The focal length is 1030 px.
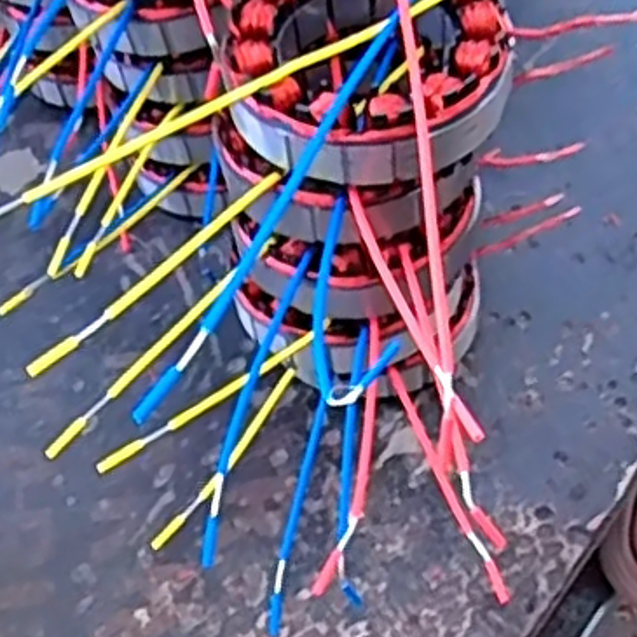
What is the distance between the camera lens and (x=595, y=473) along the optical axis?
15.11 inches

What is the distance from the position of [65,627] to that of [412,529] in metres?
0.129

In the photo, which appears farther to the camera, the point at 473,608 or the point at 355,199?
the point at 473,608

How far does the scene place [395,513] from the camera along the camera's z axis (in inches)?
15.08

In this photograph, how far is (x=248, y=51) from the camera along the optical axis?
0.304 metres

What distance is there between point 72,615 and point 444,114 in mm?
221

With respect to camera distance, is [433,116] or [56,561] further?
[56,561]

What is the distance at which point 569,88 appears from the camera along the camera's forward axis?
19.81 inches

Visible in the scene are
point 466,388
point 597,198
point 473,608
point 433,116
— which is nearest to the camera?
point 433,116

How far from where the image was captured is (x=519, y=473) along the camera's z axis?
15.28 inches

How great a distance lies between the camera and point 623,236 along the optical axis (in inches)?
17.79

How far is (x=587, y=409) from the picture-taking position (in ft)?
1.319

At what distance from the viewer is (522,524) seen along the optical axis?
0.375 meters

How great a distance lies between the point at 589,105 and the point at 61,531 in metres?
0.313

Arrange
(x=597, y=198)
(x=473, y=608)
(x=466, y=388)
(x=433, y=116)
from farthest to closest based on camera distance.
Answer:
(x=597, y=198)
(x=466, y=388)
(x=473, y=608)
(x=433, y=116)

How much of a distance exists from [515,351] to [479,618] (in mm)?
115

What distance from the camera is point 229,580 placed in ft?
1.226

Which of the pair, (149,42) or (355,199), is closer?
(355,199)

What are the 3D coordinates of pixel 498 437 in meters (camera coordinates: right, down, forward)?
(0.070, 0.046, 0.399)

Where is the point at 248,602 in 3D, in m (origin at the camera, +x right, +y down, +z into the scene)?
(-0.025, 0.101, 0.367)

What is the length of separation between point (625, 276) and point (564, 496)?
0.111 metres

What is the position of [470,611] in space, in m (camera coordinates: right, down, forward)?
(0.053, 0.102, 0.358)

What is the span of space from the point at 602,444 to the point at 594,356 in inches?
1.61
